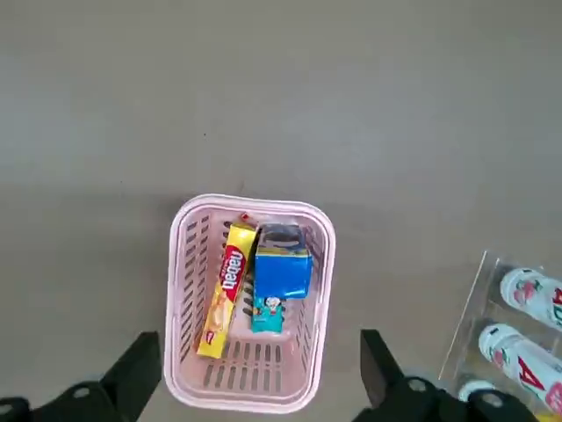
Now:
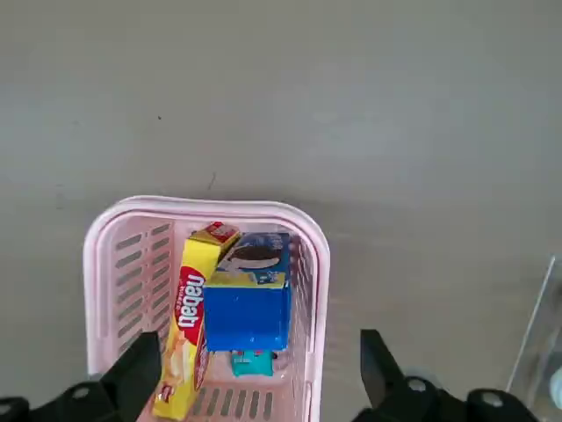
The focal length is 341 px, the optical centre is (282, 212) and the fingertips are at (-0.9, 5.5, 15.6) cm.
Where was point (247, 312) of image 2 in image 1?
[284, 272]
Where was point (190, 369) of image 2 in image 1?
[227, 320]
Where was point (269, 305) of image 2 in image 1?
[299, 268]
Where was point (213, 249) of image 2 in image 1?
[250, 233]
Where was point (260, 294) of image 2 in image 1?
[293, 261]
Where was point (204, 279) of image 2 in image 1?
[242, 254]
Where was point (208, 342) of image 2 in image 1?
[255, 292]
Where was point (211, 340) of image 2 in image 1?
[258, 291]
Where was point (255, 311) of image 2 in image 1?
[289, 272]
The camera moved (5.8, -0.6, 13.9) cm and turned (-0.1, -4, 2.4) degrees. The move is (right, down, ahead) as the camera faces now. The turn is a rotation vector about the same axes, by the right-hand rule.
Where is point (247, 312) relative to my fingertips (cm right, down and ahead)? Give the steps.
Match in image 1: (284, 272)
Lens distortion: small
With the camera's turn undone = (284, 272) rotated by (0.1, 4, -2.4) degrees = (310, 271)
Shift in x = 310 − 247 = 63 px
Pixels from centre = 310 − 282 = 28 px
Depth = (focal length × move right − pixels from centre × move ahead) / shift = (341 × 5.8 − 28 × 13.9) / 63 = (1977.8 − 389.2) / 63 = 1588.6 / 63 = 25.2 cm
Right of the camera = (x − centre x) × depth / focal length = (247 − 282) × 25.2 / 341 = -2.6 cm
Down from the camera = (y − centre y) × depth / focal length = (312 − 212) × 25.2 / 341 = 7.4 cm
Offset = (right, down, depth) − fingertips = (-2.6, 7.4, 25.2) − (-0.9, 5.5, 15.6) = (-1.7, 1.9, 9.6) cm
Between the fingers? no
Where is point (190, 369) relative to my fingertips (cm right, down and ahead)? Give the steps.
Match in image 1: (227, 320)
Lens distortion: small
With the camera's turn undone = (227, 320) rotated by (0.1, 4, -2.4) degrees = (256, 320)
Shift in x = 256 − 190 = 66 px
Pixels from centre = 256 − 282 = -26 px
Depth = (focal length × move right − pixels from centre × move ahead) / shift = (341 × 5.8 − (-26) × 13.9) / 66 = (1977.8 − (-361.4)) / 66 = 2339.2 / 66 = 35.4 cm
Right of the camera ≈ -9.7 cm
Down from the camera ≈ 16.5 cm
Offset = (right, down, depth) − fingertips = (-9.7, 16.5, 35.4) − (-0.9, 5.5, 15.6) = (-8.8, 11.0, 19.8) cm
Between the fingers? no
